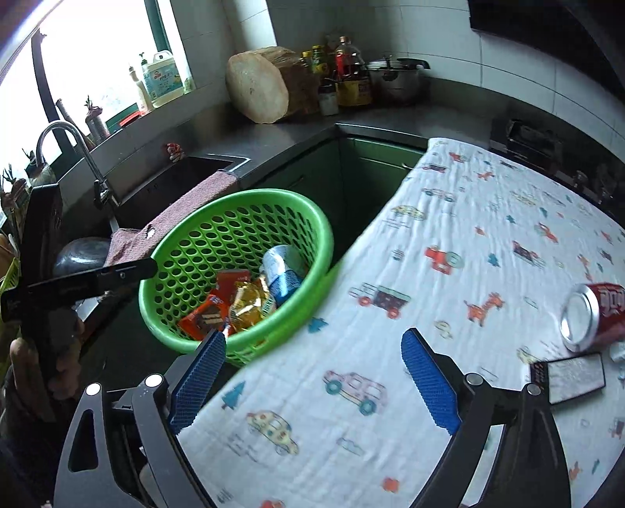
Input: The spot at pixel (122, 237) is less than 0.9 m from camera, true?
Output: Yes
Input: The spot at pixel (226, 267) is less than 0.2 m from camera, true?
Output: No
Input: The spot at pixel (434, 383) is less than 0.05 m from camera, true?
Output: No
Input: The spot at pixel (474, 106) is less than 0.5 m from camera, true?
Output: No
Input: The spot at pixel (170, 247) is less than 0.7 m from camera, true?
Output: Yes
